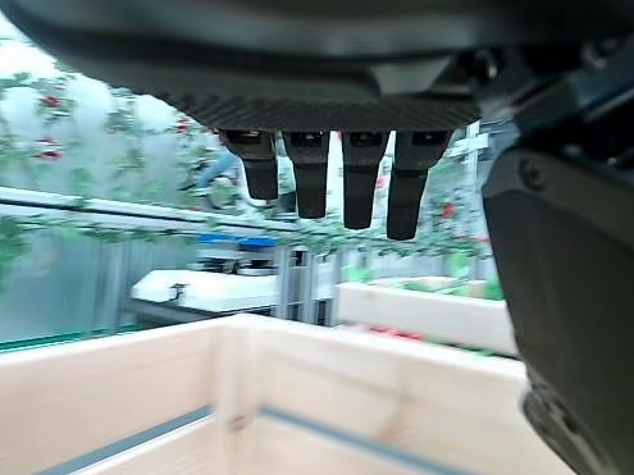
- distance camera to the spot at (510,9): 4.3 cm
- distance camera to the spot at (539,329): 6.6 cm
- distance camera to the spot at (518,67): 5.3 cm
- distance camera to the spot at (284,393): 27.7 cm
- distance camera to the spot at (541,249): 6.1 cm
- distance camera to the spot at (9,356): 22.3 cm
